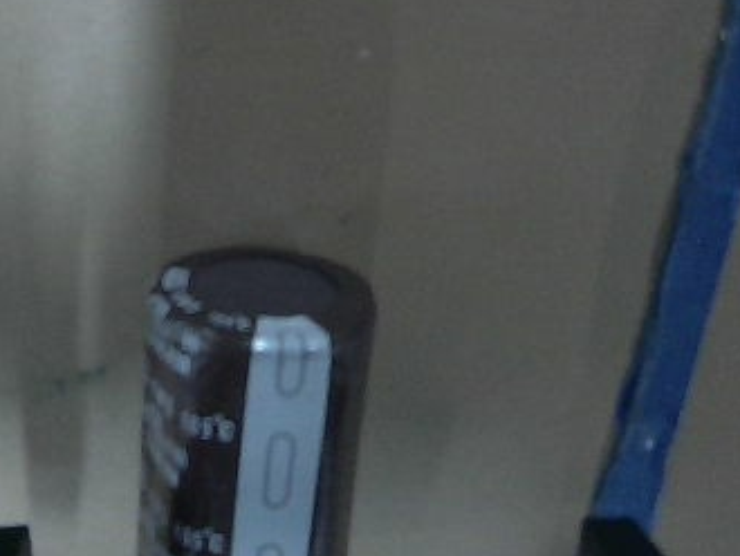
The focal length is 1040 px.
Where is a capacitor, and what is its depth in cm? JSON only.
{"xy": [261, 335], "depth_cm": 12.4}
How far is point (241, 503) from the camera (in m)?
0.129
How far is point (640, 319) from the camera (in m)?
0.151
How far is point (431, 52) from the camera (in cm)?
14.0
